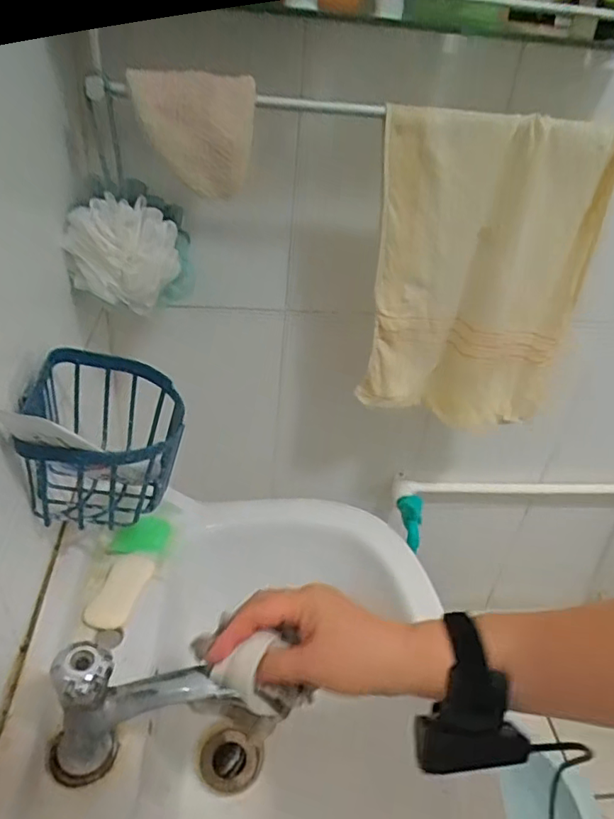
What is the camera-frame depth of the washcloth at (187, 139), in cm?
53.8
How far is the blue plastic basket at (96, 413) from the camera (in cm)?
52.1
